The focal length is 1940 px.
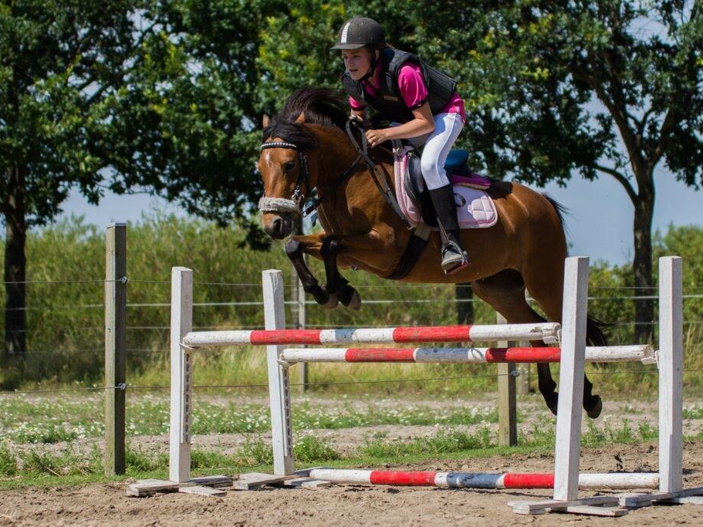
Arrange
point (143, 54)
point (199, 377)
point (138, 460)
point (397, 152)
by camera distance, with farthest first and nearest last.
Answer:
point (143, 54) → point (199, 377) → point (138, 460) → point (397, 152)

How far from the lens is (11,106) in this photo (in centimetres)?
2765

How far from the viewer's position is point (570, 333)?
9.05 meters

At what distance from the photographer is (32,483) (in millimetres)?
12087

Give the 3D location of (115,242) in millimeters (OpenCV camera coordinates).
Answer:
(-1614, -142, 13264)

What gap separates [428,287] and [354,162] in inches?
975

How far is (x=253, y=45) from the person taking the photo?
31.7 metres

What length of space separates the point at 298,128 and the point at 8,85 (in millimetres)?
18054

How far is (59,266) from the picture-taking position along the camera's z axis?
37.1 m

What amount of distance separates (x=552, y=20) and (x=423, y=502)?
57.2ft

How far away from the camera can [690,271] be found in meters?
34.3

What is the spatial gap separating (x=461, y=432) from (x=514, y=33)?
1098 centimetres

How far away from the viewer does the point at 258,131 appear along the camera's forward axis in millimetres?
29169

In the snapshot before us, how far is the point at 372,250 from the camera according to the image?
428 inches

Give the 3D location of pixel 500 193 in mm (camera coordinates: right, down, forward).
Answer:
(941, -444, 12243)

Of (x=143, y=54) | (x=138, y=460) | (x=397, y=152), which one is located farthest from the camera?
(x=143, y=54)

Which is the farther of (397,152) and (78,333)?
(78,333)

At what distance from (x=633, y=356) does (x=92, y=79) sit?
2293 cm

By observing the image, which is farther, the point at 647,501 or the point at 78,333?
the point at 78,333

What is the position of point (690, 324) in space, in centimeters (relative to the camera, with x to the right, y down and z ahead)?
(487, 88, 2780)

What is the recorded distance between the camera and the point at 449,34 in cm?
2685

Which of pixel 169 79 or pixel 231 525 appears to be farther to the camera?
pixel 169 79

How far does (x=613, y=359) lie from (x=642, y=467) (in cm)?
405
